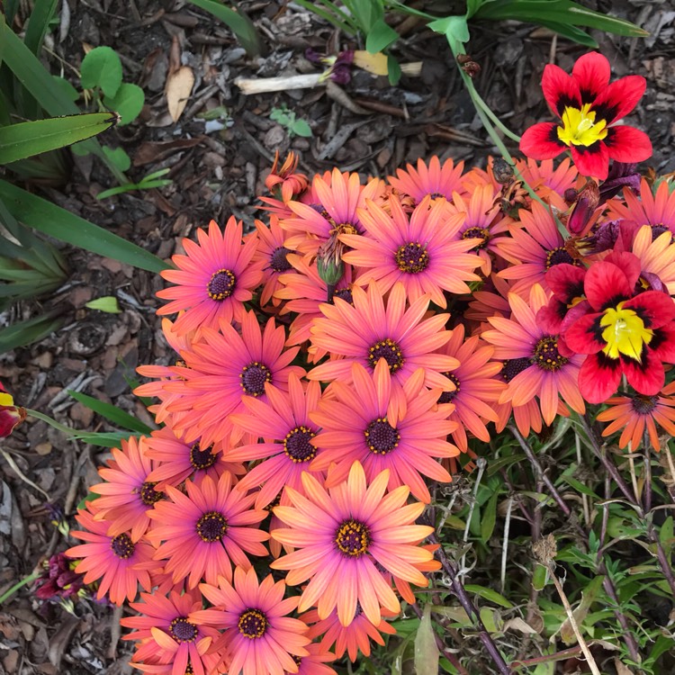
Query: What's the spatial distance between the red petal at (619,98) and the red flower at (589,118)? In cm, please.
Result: 1.4 cm
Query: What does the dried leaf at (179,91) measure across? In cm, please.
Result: 1.6 cm
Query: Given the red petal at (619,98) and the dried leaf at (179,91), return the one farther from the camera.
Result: the dried leaf
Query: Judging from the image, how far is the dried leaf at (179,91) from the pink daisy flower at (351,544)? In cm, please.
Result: 36.4 cm
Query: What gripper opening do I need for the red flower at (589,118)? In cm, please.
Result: 4.7 cm
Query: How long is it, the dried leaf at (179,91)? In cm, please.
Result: 3.6 cm
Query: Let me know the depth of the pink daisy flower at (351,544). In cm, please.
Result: 34.7 cm
